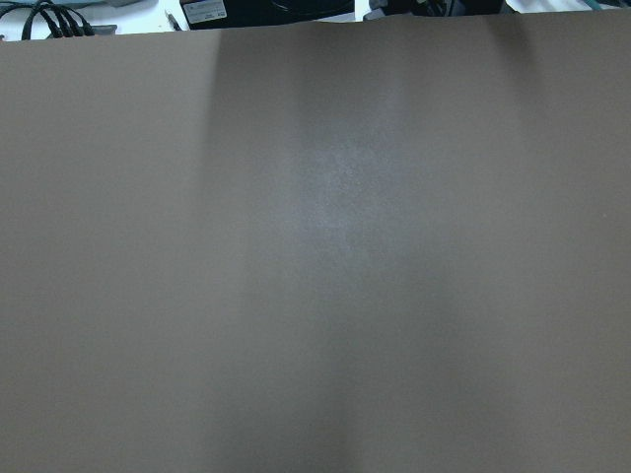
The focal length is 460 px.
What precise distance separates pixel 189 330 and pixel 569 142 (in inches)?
14.81

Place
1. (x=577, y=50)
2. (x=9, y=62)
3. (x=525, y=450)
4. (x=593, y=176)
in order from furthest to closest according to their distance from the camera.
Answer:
(x=9, y=62) > (x=577, y=50) > (x=593, y=176) > (x=525, y=450)

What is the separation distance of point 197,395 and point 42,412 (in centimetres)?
12.7

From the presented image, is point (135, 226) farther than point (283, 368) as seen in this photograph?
Yes

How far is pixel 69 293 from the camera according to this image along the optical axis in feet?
1.311

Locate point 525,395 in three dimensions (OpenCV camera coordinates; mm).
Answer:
(157, 121, 343)

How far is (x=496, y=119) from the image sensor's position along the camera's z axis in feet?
1.411

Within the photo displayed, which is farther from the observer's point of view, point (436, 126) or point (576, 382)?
point (436, 126)

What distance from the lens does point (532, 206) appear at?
397 mm

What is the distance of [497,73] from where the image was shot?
17.67 inches

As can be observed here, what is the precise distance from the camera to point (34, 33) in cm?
60.2

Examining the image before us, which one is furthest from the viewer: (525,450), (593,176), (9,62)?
(9,62)

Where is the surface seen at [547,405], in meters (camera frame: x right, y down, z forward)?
(0.172, 0.127, 0.340)

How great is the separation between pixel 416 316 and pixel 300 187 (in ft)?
0.507

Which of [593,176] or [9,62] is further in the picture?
[9,62]

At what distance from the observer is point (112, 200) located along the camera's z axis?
0.430 m

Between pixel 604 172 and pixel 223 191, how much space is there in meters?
0.343

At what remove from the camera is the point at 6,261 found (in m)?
0.415

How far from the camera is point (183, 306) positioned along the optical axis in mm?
387

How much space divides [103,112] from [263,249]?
0.759ft

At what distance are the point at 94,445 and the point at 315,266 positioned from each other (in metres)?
0.223

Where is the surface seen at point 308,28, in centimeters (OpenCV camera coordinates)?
(-0.9, -22.2, 48.8)

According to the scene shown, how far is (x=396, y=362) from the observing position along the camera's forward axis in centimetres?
35.9
